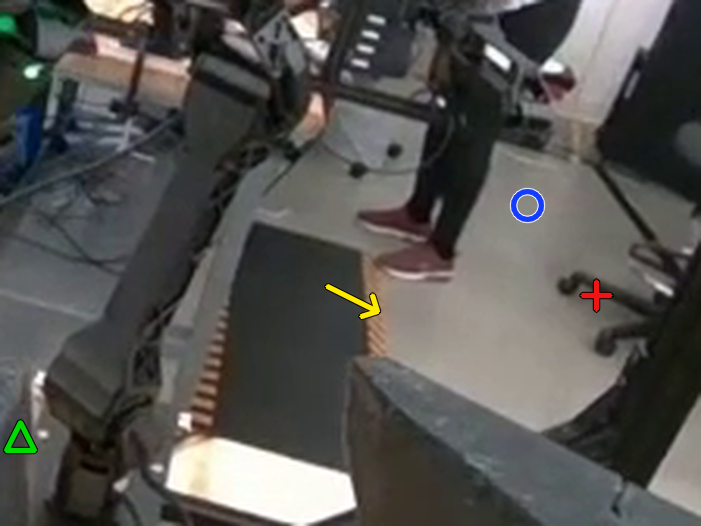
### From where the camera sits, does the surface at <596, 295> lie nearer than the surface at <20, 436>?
No

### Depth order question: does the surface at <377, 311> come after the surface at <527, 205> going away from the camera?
No

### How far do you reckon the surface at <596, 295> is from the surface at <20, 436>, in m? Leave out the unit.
4.27

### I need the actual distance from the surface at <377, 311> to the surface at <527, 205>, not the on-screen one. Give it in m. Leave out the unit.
1.70

